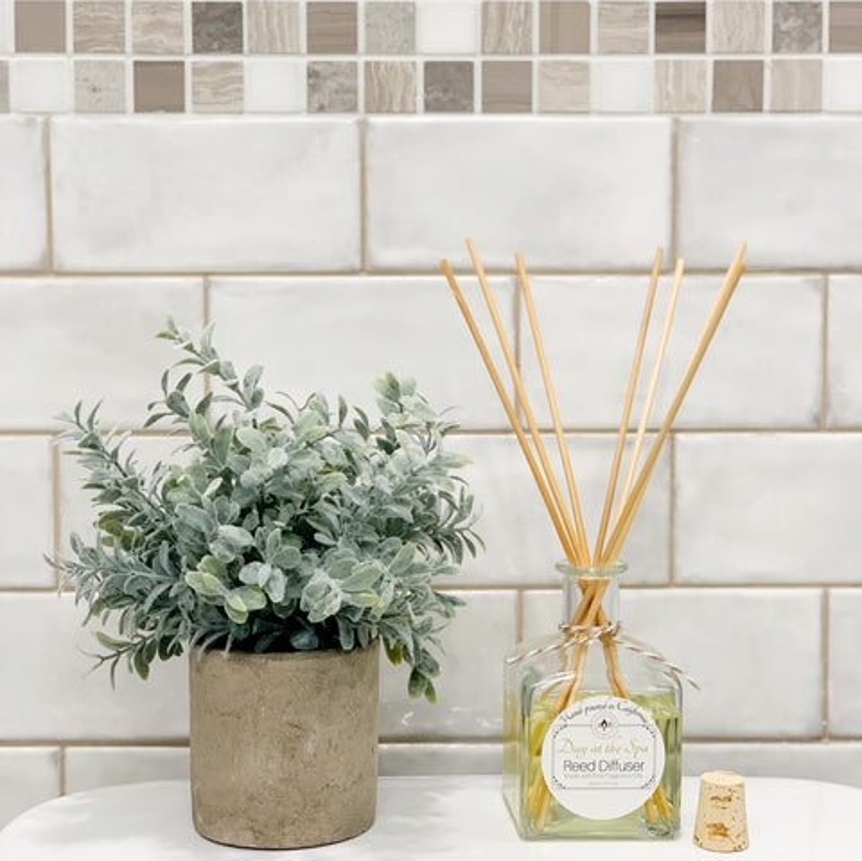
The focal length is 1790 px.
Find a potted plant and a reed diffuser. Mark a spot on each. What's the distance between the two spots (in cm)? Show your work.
Potted plant: pixel (273, 581), depth ≈ 68.2 cm
Reed diffuser: pixel (591, 665), depth ≈ 74.2 cm
Offset across the image ≈ 13.3 cm
Depth offset = 74.2 - 68.2 = 6.0 cm
Straight-line distance = sqrt(offset across the image^2 + depth offset^2) = sqrt(13.3^2 + 6.0^2) = 14.6 cm
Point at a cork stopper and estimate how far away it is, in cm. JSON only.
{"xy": [721, 813], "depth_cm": 72.6}
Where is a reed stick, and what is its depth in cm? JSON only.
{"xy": [629, 407], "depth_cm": 78.0}
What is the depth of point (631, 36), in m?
0.82
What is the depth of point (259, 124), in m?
0.82
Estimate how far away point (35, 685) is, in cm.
82.4
